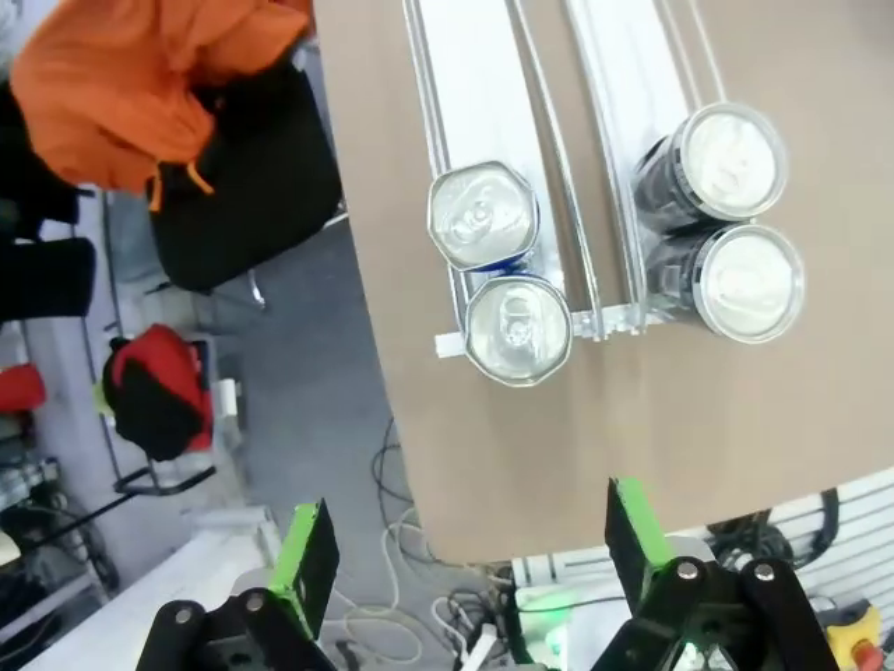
Operator: How far does the camera sit from the can at (x=482, y=203)?
Options: 457 millimeters | 226 millimeters | 923 millimeters
Robot: 226 millimeters
Operator: I need the width of the can at (x=482, y=203).
Options: 76 millimeters | 50 millimeters
Robot: 50 millimeters
